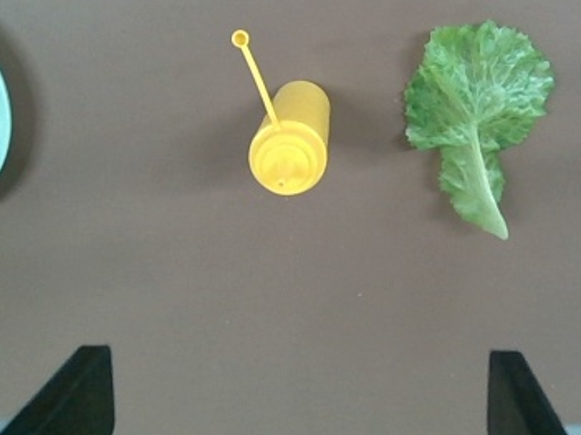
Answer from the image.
- Distance from the end of the fingers to the yellow squeeze bottle, please. No need to be exact.
- 0.22 m
- how far r the fingers from the lettuce
No need to be exact.
- 0.37 m
